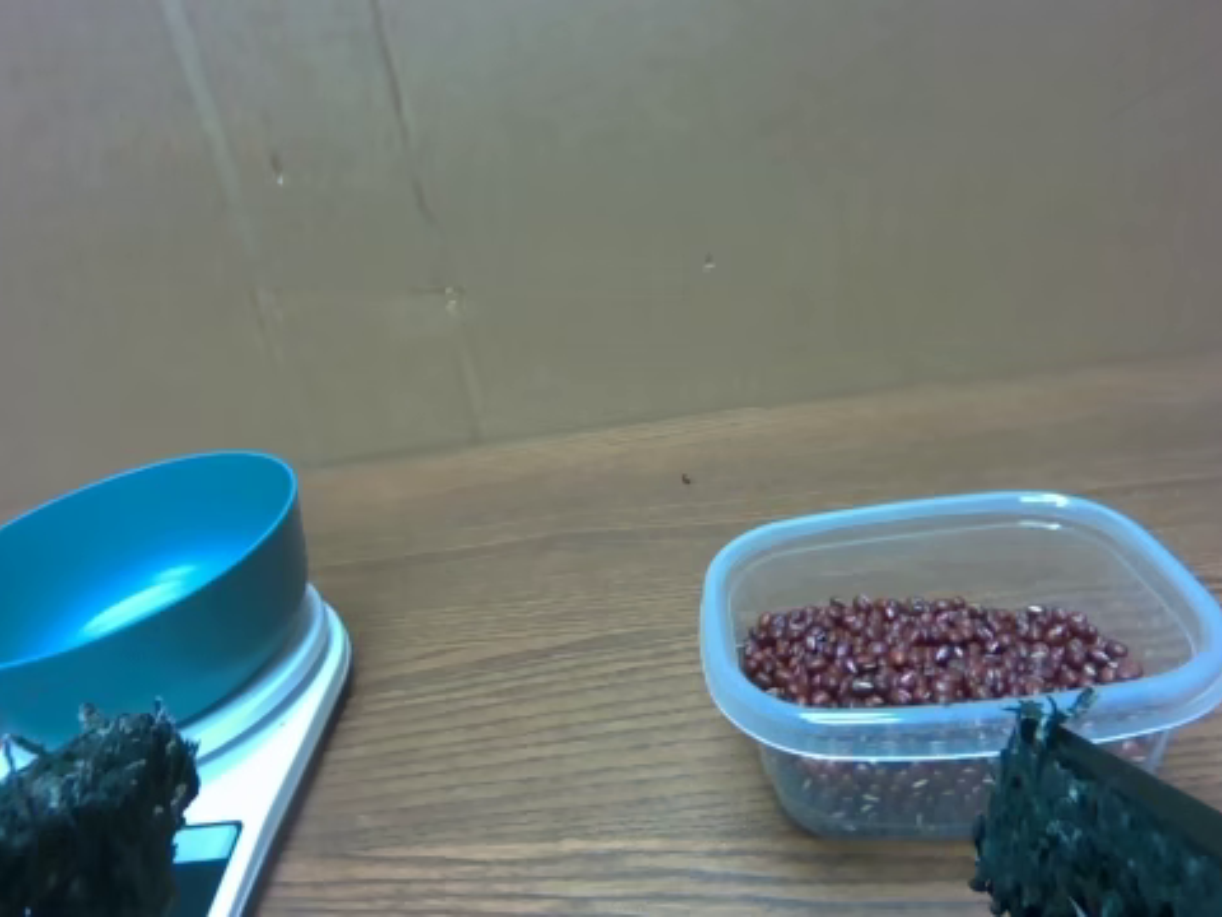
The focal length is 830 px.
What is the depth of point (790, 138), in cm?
54.2
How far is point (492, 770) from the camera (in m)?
0.343
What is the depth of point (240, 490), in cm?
42.4
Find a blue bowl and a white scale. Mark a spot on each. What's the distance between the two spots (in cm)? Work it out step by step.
Blue bowl: at (136, 561), depth ≈ 42.8 cm
White scale: at (255, 734), depth ≈ 35.0 cm
Offset in the image plane ≈ 11.5 cm
Depth offset = 42.8 - 35.0 = 7.8 cm
Distance = sqrt(offset in the image plane^2 + depth offset^2) = sqrt(11.5^2 + 7.8^2) = 13.9 cm
